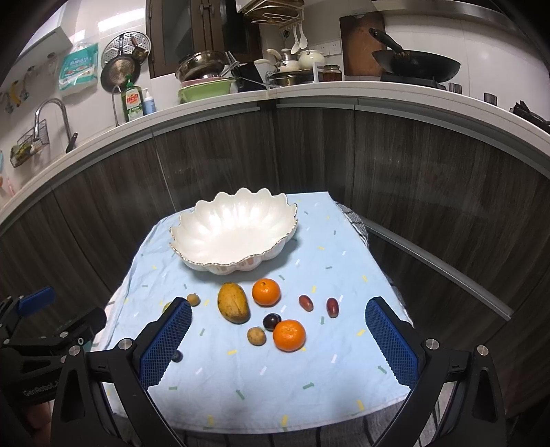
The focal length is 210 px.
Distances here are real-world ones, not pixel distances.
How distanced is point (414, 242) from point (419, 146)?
0.807 ft

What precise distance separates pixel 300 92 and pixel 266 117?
22.0cm

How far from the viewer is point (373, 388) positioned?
0.193 meters

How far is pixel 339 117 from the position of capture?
493mm

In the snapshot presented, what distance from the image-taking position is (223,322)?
1.031ft

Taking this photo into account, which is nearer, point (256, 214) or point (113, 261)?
point (256, 214)

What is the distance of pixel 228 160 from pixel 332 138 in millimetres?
376

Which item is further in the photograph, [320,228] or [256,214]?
[256,214]

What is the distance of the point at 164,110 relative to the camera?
486 millimetres

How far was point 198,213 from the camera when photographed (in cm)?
51.6

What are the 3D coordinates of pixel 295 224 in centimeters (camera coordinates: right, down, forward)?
(3.4, -2.1, 40.1)

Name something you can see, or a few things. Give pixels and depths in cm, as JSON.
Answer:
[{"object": "dark plum", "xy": [272, 322], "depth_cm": 28.6}, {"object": "white scalloped bowl", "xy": [234, 220], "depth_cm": 54.0}, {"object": "mango", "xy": [233, 303], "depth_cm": 31.1}]

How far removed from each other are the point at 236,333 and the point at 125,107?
1.099 metres

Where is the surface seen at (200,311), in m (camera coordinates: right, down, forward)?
(-0.134, 0.132, 0.334)

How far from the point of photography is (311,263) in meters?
0.402

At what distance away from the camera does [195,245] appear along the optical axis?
1.529 feet

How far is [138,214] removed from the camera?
59.9 centimetres

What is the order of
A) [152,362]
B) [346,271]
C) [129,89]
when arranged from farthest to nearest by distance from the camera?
1. [129,89]
2. [346,271]
3. [152,362]
